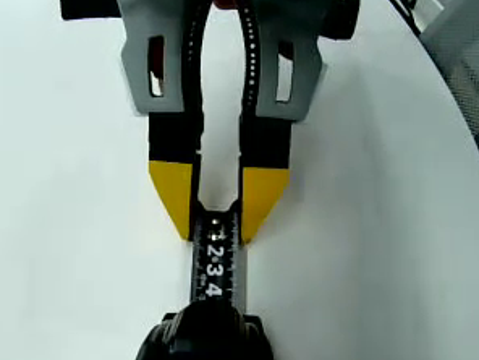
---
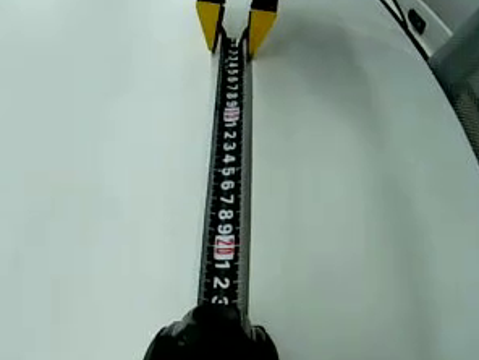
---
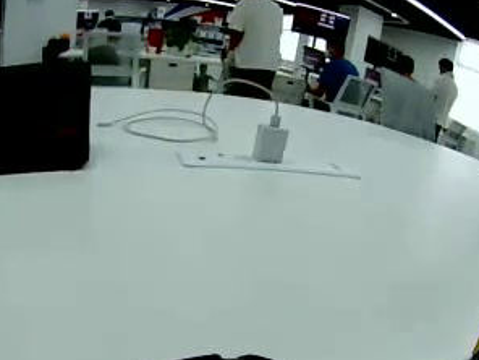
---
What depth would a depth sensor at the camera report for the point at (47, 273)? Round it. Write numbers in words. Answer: Twenty-one centimetres.
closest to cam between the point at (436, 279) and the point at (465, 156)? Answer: The point at (436, 279).
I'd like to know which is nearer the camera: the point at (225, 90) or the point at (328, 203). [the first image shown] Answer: The point at (328, 203).
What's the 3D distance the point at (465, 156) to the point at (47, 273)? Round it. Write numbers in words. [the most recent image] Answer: One hundred sixty-one centimetres.
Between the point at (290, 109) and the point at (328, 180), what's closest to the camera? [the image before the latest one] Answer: The point at (328, 180).
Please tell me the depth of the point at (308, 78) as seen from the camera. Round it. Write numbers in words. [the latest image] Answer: Three hundred sixty-seven centimetres.
